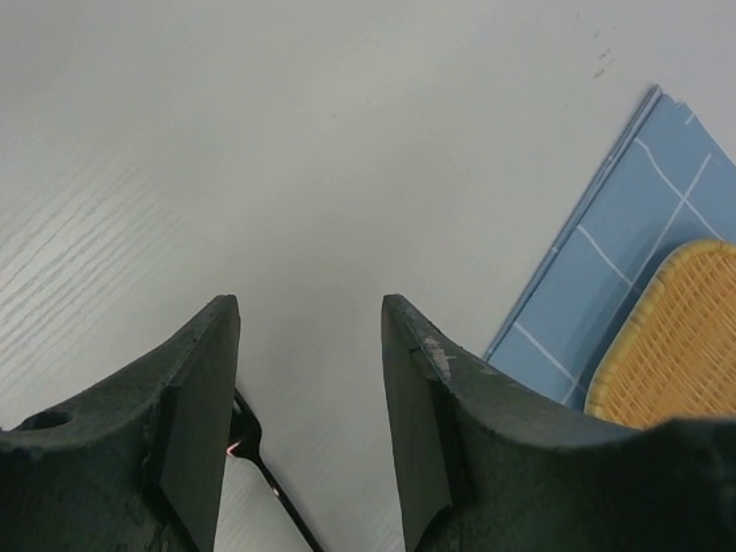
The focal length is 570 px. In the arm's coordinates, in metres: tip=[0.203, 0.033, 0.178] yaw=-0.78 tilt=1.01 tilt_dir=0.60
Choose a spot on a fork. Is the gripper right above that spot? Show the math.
Fork: pixel (256, 454)
Going straight down, the gripper lands at: (218, 302)
Offset right in the image ≈ 0.022 m
Offset up in the image ≈ -0.082 m
Image right, in the arm's axes = (cos(yaw), sin(yaw)) = (cos(-0.78), sin(-0.78)) = (0.711, -0.703)
Image up, in the arm's axes = (-sin(yaw), cos(yaw)) = (0.703, 0.711)
Move = offset right · image right + offset up · image up = 0.022 · (0.711, -0.703) + (-0.082) · (0.703, 0.711) = (-0.042, -0.074) m
Goal = tip + move = (0.203, 0.033) + (-0.042, -0.074) = (0.161, -0.041) m
Length of the move = √((-0.042)² + (-0.074)²) = 0.085 m
Lined up (within 0.02 m)? 0.085 ≥ 0.02, so no
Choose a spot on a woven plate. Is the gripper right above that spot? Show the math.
Woven plate: pixel (720, 341)
Going straight down, the gripper lands at: (218, 302)
Offset right in the image ≈ 0.356 m
Offset up in the image ≈ -0.030 m
Image right, in the arm's axes = (cos(yaw), sin(yaw)) = (cos(-0.78), sin(-0.78)) = (0.711, -0.703)
Image up, in the arm's axes = (-sin(yaw), cos(yaw)) = (0.703, 0.711)
Move = offset right · image right + offset up · image up = 0.356 · (0.711, -0.703) + (-0.030) · (0.703, 0.711) = (0.232, -0.272) m
Goal = tip + move = (0.203, 0.033) + (0.232, -0.272) = (0.435, -0.239) m
Length of the move = √(0.232² + (-0.272)²) = 0.358 m
Lined up (within 0.02 m)? 0.358 ≥ 0.02, so no
